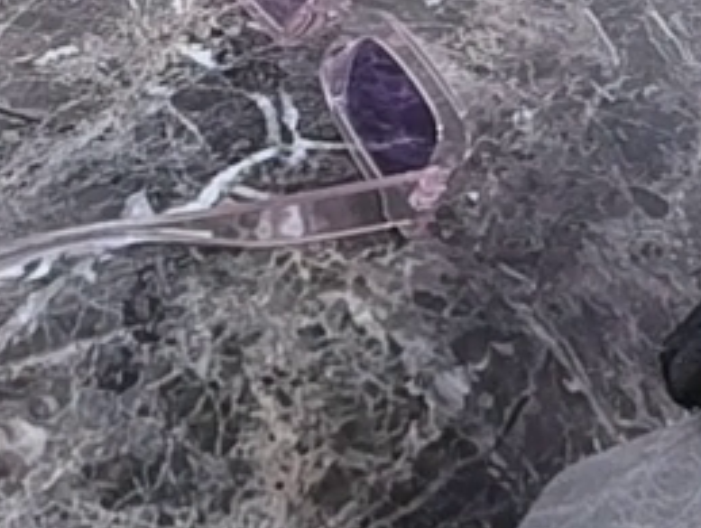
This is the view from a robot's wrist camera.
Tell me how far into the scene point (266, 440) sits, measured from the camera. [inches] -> 8.4 in
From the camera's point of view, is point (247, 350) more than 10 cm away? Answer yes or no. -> yes
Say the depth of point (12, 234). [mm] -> 227 mm
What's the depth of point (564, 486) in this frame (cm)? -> 17.7 cm
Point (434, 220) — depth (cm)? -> 28.3 cm
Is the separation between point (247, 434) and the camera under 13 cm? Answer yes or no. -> no
